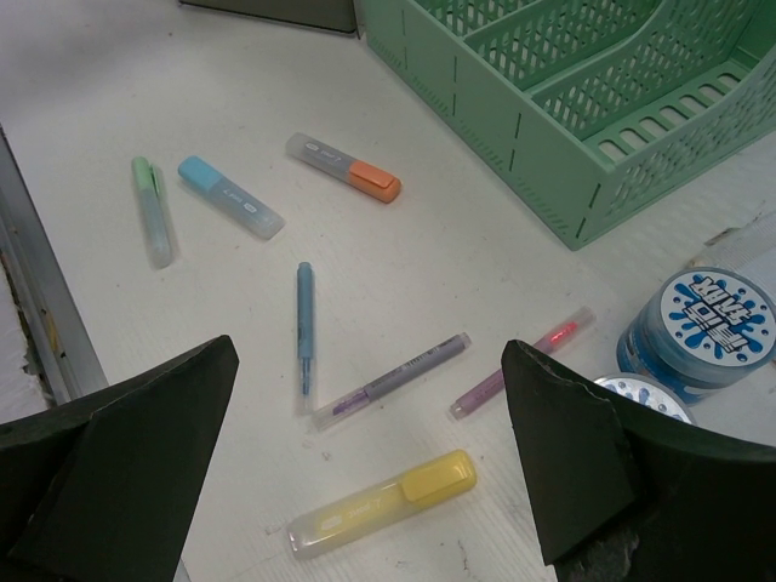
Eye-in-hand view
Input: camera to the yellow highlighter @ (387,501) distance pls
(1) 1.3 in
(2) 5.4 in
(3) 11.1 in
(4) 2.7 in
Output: 3
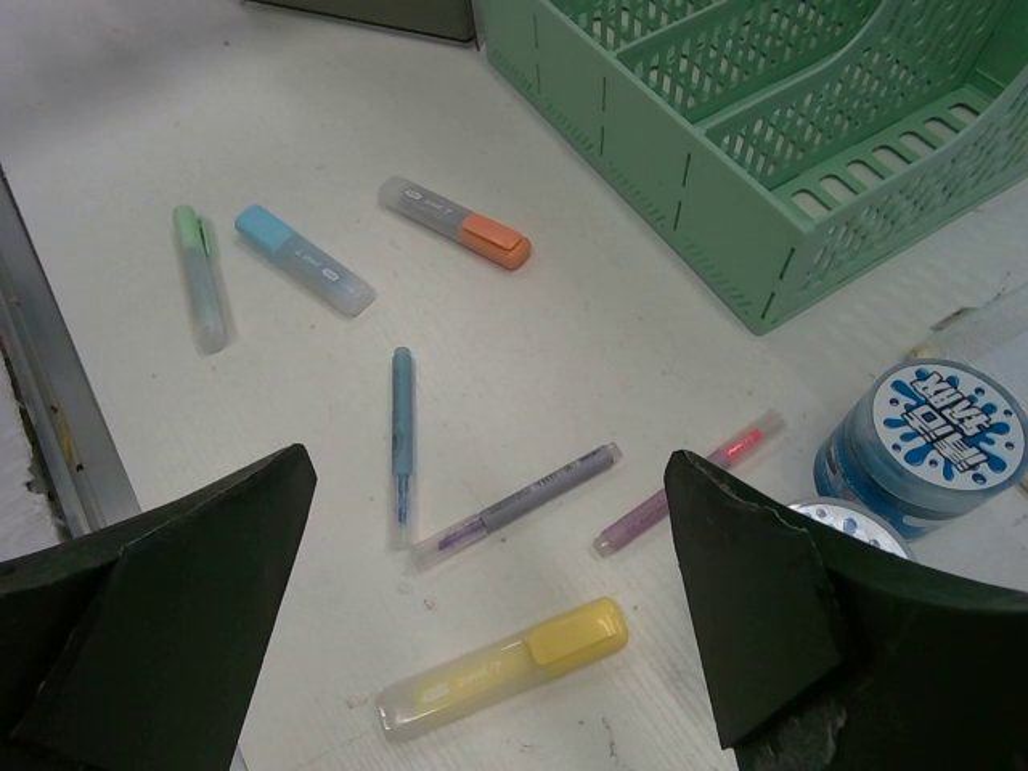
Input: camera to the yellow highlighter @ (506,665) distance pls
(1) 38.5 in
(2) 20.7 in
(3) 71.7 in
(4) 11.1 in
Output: 4
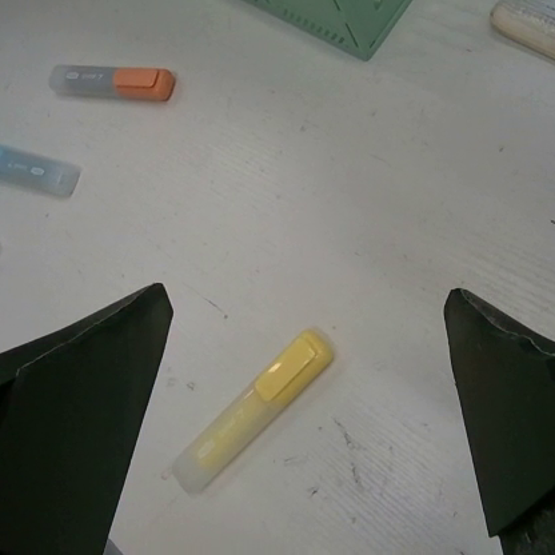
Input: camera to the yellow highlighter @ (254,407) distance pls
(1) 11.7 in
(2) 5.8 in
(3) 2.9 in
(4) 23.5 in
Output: 1
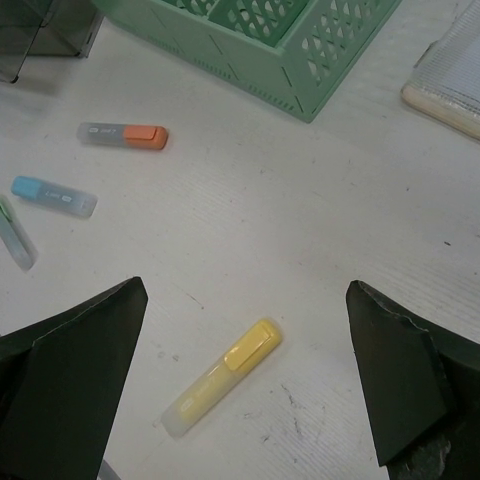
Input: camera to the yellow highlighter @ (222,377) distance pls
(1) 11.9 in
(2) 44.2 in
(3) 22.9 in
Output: 1
